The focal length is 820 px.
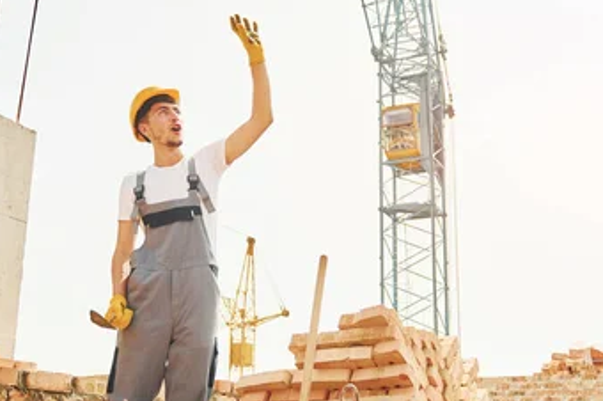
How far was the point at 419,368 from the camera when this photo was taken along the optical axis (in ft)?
16.0

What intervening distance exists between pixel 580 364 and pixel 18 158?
28.4 ft

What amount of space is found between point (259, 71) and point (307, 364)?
128cm

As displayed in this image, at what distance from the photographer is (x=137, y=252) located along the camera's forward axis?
341 centimetres

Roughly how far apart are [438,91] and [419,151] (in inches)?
127

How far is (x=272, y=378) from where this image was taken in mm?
4318

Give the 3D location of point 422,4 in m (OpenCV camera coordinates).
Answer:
(3.55, -5.72, 24.15)

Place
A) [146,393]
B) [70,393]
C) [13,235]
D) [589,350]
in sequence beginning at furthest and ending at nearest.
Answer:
1. [589,350]
2. [13,235]
3. [70,393]
4. [146,393]

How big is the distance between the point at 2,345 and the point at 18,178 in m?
1.27

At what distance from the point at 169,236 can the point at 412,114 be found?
60.3 ft

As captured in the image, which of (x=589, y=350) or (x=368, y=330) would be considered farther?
(x=589, y=350)

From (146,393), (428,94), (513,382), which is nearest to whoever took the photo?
(146,393)

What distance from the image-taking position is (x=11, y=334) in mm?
6196

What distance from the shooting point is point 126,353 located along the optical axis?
10.8 ft

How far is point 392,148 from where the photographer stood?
840 inches

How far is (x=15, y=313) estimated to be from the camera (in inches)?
245

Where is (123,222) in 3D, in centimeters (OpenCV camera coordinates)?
(-77, 10, 354)

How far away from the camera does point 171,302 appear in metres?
3.28

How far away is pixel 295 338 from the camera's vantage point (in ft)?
15.5

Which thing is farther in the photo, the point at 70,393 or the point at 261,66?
the point at 70,393

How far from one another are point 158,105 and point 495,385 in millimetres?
8407

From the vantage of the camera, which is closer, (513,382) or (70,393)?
(70,393)

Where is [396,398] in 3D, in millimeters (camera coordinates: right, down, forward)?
(492, 1025, 4220)
